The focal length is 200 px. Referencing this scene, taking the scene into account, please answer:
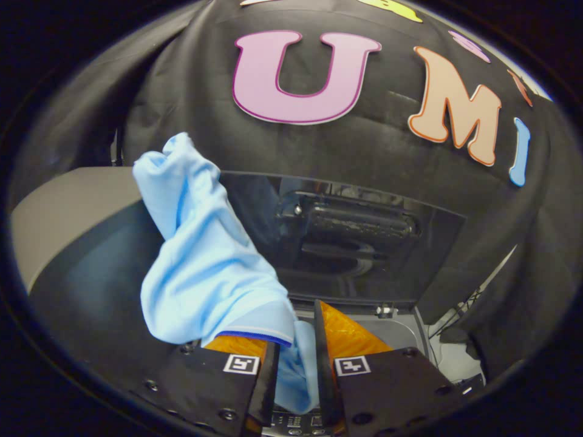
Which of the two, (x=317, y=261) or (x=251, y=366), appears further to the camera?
(x=317, y=261)

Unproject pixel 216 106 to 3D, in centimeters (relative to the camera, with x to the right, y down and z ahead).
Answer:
(-17.6, -29.3, 36.1)

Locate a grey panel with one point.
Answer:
(71, 212)

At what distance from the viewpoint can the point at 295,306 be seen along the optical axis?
0.978ft

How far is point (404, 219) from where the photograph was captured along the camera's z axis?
0.701 feet

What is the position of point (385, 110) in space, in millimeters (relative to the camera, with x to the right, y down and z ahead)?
(176, -246, 301)

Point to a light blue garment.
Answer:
(202, 255)

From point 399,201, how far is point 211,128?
424mm

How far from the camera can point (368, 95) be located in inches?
11.47

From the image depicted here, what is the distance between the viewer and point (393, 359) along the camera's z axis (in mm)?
53

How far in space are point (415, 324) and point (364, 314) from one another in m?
0.106

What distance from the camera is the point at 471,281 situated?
1.612 feet

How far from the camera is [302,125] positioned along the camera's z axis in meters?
0.353

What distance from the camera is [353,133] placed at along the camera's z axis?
0.341 m

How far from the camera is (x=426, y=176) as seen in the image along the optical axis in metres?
0.354

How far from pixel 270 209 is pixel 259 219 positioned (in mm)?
22

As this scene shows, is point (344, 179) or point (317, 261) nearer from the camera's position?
point (317, 261)

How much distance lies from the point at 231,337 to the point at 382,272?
0.805 ft

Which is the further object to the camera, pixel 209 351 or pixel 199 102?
pixel 199 102
